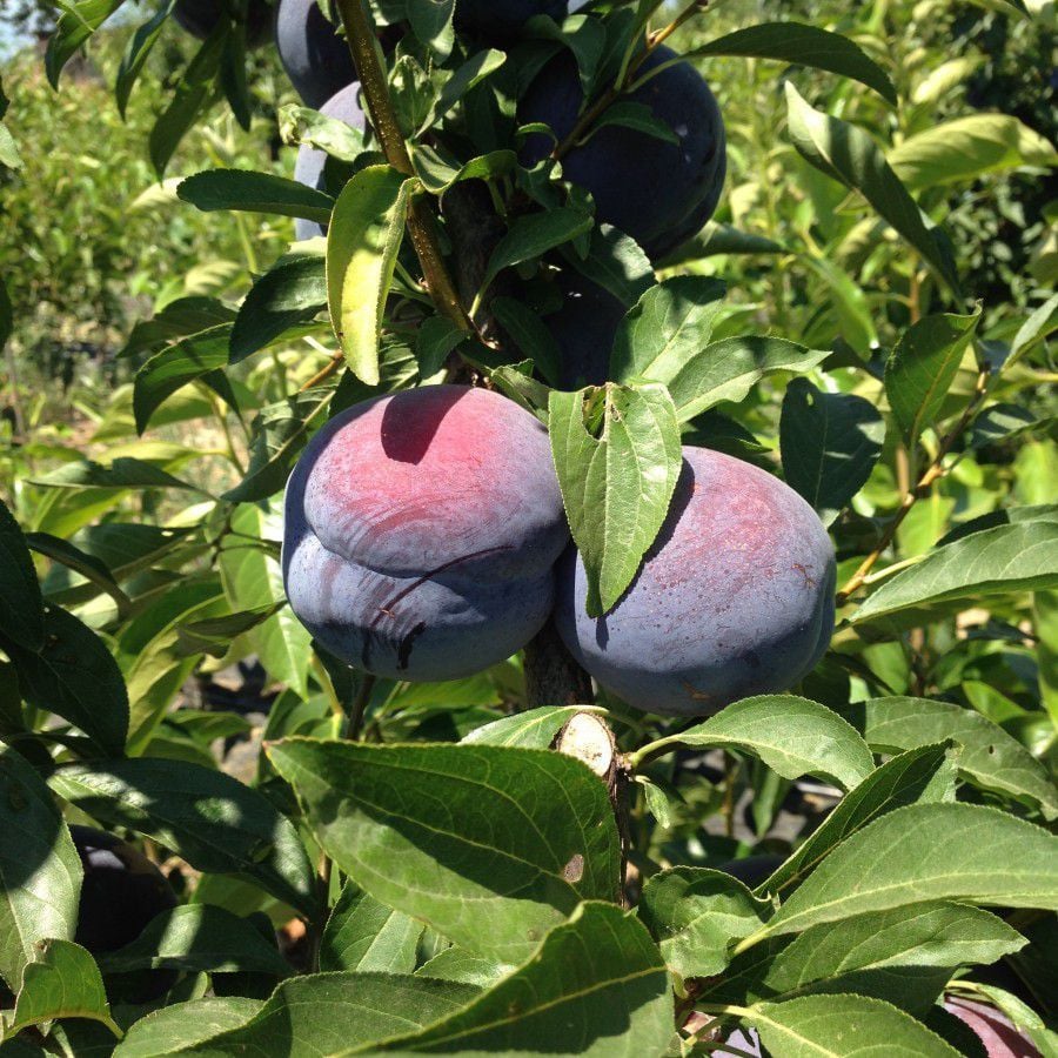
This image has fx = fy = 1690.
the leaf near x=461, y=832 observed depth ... 31.3 cm
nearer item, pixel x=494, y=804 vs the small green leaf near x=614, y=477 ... pixel x=494, y=804
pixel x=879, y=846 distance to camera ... 32.8 cm
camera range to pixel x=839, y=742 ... 36.5 cm
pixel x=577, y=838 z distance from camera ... 32.8 cm
